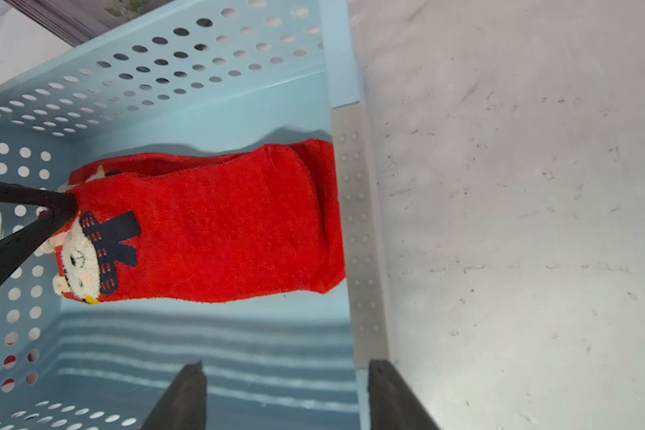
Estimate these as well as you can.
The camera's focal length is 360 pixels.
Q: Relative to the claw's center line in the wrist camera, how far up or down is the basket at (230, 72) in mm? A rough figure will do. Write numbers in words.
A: thirty-nine millimetres up
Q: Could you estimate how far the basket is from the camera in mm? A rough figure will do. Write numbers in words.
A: two hundred twenty-nine millimetres
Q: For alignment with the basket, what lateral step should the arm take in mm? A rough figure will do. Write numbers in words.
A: thirty-five millimetres left
